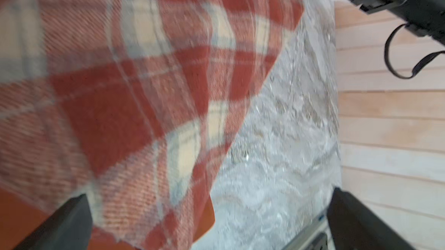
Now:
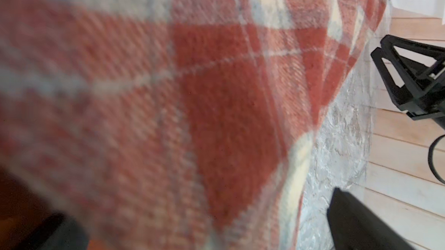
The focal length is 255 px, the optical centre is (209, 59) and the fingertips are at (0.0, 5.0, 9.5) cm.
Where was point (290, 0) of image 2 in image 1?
[171, 32]
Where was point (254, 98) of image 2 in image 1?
[124, 104]
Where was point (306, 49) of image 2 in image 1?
[185, 63]
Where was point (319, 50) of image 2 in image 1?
[199, 62]
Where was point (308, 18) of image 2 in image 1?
[186, 42]
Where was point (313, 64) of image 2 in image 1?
[193, 73]
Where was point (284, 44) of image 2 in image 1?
[166, 64]
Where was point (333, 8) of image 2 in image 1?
[218, 27]
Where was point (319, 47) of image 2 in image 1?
[199, 60]
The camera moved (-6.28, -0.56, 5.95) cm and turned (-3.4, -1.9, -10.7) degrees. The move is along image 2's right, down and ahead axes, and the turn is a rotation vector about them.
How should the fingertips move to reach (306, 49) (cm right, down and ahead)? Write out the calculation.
Same point in image 1: (185, 63)
Lens distortion: small
With the camera's turn undone = (185, 63) rotated by (3.4, 1.9, 10.7) degrees = (195, 44)
Shift in x = 195 − 306 = -111 px
Pixels from centre = 195 − 209 = -14 px
Depth = (focal length × move right − pixels from centre × move ahead) ÷ shift = (255 × (-6.28) − (-14) × 5.95) ÷ (-111) = (-1601.4 − (-83.3)) ÷ (-111) = -1518.1 ÷ (-111) = 13.7 cm
Right of the camera = (x − centre x) × depth ÷ focal length = (306 − 209) × 13.7 ÷ 255 = 5.2 cm
Down from the camera = (y − centre y) × depth ÷ focal length = (49 − 59) × 13.7 ÷ 255 = -0.5 cm
Offset = (right, down, depth) − fingertips = (5.2, -0.5, 13.7) − (0.0, 5.0, 9.5) = (5.2, -5.5, 4.2) cm
Between the fingers? no
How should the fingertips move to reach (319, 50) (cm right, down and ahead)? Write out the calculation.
Same point in image 1: (199, 62)
Lens distortion: small
With the camera's turn undone = (199, 62) rotated by (3.4, 1.9, 10.7) degrees = (208, 46)
Shift in x = 208 − 319 = -111 px
Pixels from centre = 208 − 209 = -1 px
Depth = (focal length × move right − pixels from centre × move ahead) ÷ shift = (255 × (-6.28) − (-1) × 5.95) ÷ (-111) = (-1601.4 − (-5.95)) ÷ (-111) = -1595.45 ÷ (-111) = 14.4 cm
Right of the camera = (x − centre x) × depth ÷ focal length = (319 − 209) × 14.4 ÷ 255 = 6.2 cm
Down from the camera = (y − centre y) × depth ÷ focal length = (50 − 59) × 14.4 ÷ 255 = -0.5 cm
Offset = (right, down, depth) − fingertips = (6.2, -0.5, 14.4) − (0.0, 5.0, 9.5) = (6.2, -5.5, 4.9) cm
Between the fingers? no
